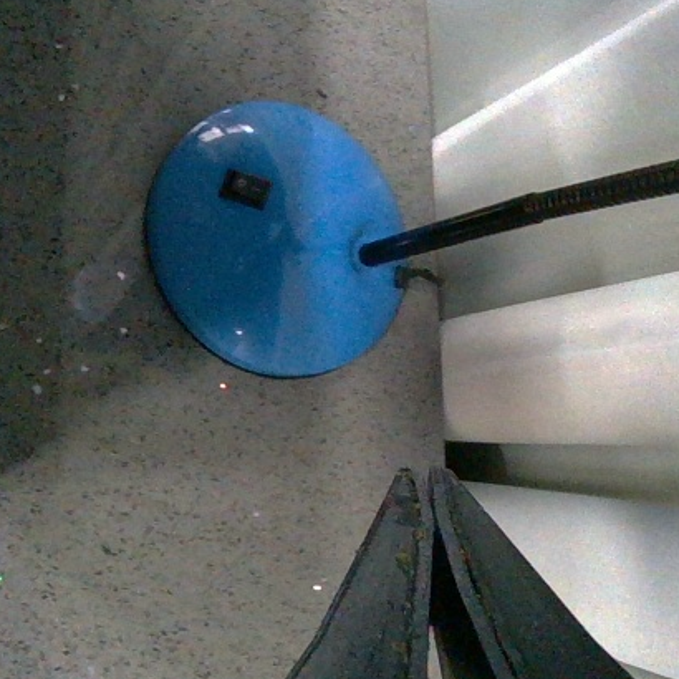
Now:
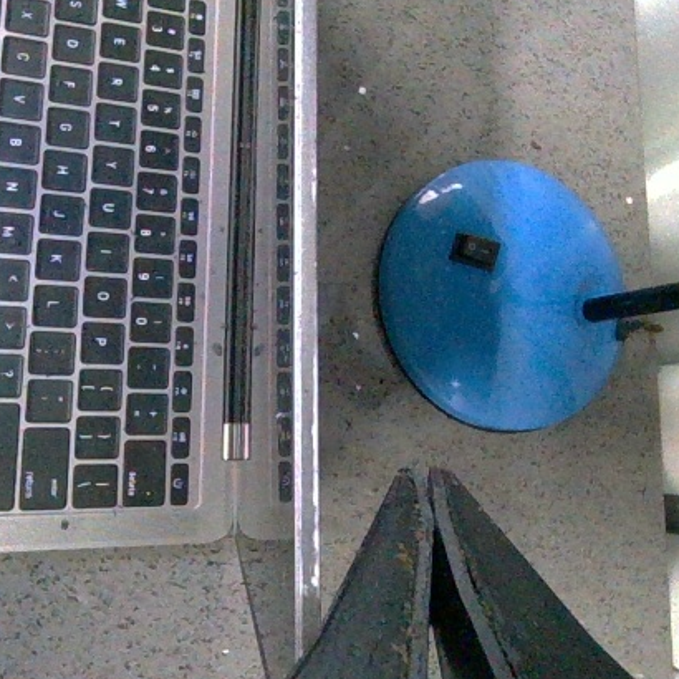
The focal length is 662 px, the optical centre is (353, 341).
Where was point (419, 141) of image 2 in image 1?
[197, 77]
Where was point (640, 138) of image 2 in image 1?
[428, 96]
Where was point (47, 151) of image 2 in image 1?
out of view
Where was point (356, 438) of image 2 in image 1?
[120, 383]
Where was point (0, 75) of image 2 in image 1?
out of view
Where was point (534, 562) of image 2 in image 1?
[314, 508]
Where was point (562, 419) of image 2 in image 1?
[344, 366]
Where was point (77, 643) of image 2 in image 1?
out of view
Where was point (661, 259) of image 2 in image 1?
[445, 214]
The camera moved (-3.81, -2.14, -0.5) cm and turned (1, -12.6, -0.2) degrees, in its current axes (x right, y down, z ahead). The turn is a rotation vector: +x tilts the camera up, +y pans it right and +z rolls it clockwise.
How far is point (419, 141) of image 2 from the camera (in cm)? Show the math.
Match in image 1: (197, 77)
Lens distortion: small
Without the rotation = (197, 77) rotated by (-1, 12.6, 0.2) degrees = (347, 97)
Disparity in x = 347 − 419 = -72 px
Pixels from centre = 347 − 353 = -6 px
Depth = (focal length × move right − pixels from centre × move ahead) ÷ disparity = (662 × (-3.81) − (-6) × (-0.5)) ÷ (-72) = (-2522.22 − 3) ÷ (-72) = -2525.22 ÷ (-72) = 35.1 cm
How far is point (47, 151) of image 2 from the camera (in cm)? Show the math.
Match in image 1: out of view, so can't triangulate
Depth ≈ 27.1 cm
